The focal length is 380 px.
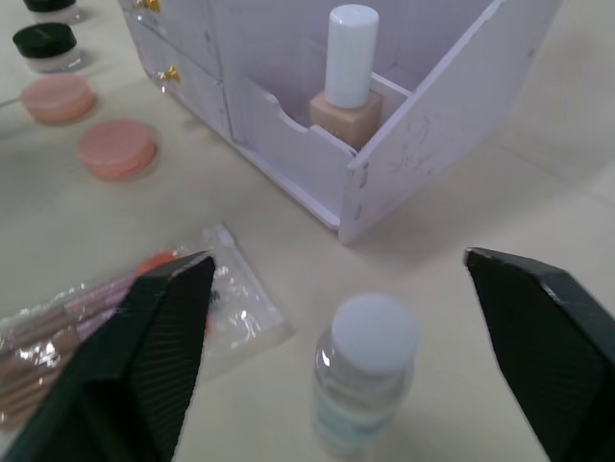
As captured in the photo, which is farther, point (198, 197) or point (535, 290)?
point (198, 197)

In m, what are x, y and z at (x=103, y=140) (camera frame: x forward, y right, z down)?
(0.290, -0.161, -0.068)

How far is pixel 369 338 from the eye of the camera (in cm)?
10.4

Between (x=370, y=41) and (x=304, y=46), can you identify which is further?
(x=304, y=46)

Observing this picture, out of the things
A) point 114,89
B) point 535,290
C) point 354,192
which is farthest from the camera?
point 114,89

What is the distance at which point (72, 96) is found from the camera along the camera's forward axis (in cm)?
32.6

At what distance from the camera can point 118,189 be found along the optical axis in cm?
27.7

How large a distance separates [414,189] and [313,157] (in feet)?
0.28

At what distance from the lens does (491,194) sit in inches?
10.87

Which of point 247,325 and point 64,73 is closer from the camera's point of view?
point 247,325

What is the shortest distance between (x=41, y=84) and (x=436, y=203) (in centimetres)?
35.6

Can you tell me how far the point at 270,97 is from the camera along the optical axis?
235mm

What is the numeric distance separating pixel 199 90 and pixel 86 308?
0.17 m

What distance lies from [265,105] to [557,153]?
0.24m

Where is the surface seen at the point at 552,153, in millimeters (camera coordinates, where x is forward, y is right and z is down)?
(305, 196, -60)

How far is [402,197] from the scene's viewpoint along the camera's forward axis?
0.26 m

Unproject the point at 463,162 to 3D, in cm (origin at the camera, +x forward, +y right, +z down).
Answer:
(29.7, 12.0, -5.1)

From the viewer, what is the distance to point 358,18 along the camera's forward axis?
0.581 feet

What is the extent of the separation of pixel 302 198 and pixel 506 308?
7.26 inches

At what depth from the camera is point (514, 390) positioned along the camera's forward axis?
80 mm

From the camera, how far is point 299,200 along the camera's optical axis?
0.26 m

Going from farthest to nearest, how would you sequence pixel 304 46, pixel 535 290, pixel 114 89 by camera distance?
pixel 114 89 > pixel 304 46 > pixel 535 290
